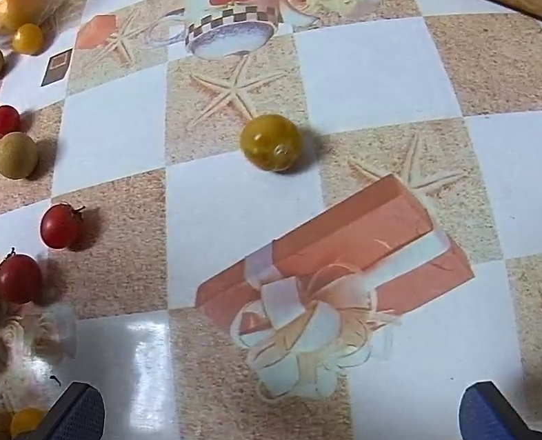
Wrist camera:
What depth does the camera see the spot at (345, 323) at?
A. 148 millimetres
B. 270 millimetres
A. 148 millimetres
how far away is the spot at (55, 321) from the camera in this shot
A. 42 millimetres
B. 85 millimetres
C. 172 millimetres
C. 172 millimetres
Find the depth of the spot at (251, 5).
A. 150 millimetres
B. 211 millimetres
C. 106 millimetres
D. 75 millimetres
B. 211 millimetres
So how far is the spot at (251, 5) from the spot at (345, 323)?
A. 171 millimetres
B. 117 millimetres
A. 171 millimetres
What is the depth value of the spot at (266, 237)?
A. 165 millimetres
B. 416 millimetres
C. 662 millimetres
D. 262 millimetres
A. 165 millimetres
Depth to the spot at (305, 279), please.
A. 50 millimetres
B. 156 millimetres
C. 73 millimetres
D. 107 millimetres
B. 156 millimetres
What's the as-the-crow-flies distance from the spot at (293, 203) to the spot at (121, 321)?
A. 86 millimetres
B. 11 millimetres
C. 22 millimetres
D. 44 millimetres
A. 86 millimetres
